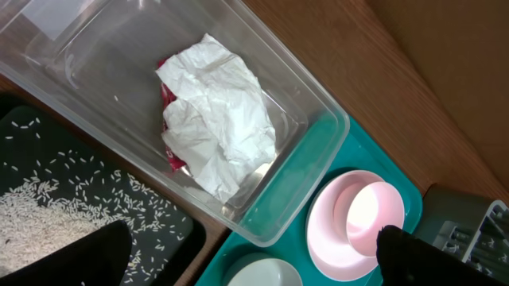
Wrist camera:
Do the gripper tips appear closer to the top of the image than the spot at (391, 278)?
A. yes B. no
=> A.
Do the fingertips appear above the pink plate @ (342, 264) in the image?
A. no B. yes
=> B.
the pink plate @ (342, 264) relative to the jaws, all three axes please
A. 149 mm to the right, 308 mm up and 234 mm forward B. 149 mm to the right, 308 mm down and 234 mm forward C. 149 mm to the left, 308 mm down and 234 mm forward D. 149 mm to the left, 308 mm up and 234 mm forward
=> B.
